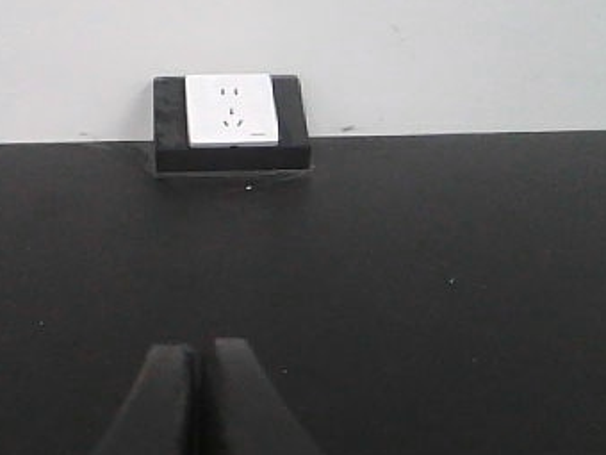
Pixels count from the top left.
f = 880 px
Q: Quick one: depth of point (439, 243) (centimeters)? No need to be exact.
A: 71 cm or so.
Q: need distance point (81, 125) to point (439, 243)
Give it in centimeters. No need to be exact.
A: About 38 cm apart.
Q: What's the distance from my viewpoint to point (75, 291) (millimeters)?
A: Depth: 603 mm.
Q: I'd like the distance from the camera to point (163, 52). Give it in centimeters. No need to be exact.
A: 85 cm or so.
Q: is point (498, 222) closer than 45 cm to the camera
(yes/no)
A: No
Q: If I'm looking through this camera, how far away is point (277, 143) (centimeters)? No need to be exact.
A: About 81 cm.
